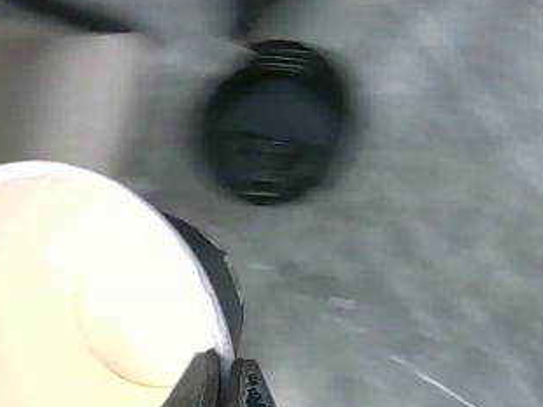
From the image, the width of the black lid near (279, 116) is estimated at 0.08 metres.
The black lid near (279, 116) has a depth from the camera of 0.41 metres.
